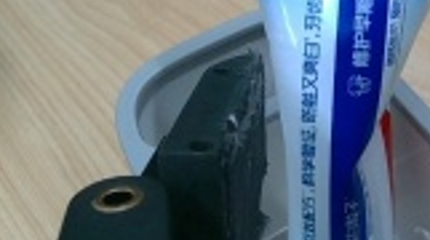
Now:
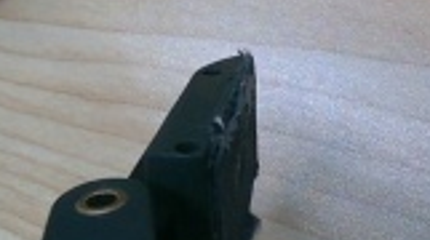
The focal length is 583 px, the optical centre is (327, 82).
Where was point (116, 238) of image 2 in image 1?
on the gripper
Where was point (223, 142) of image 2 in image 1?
on the gripper
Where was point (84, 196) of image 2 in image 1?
on the gripper
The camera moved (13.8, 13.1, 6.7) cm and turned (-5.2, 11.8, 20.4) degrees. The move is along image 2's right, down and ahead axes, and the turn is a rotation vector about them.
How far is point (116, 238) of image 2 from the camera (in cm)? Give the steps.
Match in image 1: it moves with the camera, so can't triangulate
Depth by eye ~ 6.2 cm
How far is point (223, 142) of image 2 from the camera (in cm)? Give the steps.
Match in image 1: it moves with the camera, so can't triangulate
Depth by eye ~ 7.8 cm
